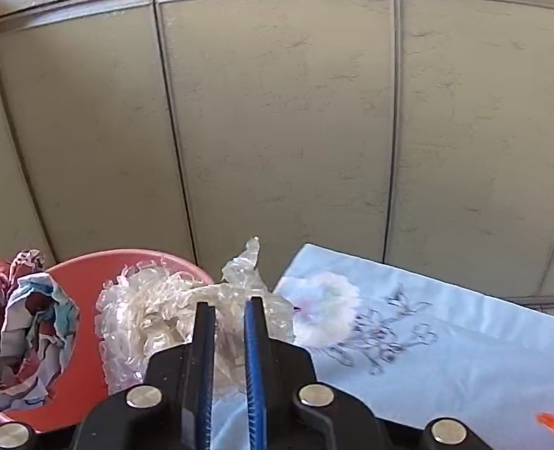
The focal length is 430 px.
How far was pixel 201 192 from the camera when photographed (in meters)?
0.835

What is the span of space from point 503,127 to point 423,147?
156mm

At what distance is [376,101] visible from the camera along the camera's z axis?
2.288 ft

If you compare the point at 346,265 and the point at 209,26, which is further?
the point at 209,26

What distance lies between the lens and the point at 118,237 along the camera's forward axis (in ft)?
3.043

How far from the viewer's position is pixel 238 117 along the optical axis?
29.21 inches

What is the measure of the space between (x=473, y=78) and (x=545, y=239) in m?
0.394

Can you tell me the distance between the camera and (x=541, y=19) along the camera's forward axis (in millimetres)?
570

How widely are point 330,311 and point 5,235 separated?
782 millimetres

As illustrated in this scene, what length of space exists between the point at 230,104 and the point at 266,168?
13.5 cm

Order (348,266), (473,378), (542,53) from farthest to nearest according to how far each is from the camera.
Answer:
(542,53) > (348,266) > (473,378)

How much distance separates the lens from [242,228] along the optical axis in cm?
87.2

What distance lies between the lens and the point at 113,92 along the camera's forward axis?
73.8 cm

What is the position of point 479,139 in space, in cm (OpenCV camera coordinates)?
(36.5, -14.7, 70.5)

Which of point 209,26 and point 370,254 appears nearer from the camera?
point 209,26

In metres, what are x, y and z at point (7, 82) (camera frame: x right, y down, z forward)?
(-0.559, -0.297, 0.742)

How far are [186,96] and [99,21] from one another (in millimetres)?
216

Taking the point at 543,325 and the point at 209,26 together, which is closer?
the point at 543,325

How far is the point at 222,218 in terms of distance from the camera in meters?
0.862

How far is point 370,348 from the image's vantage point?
313mm

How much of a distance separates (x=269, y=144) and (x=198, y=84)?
16.5cm

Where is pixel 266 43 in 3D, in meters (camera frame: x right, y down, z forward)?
(-0.012, -0.296, 0.663)

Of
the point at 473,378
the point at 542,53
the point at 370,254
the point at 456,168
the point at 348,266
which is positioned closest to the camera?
the point at 473,378
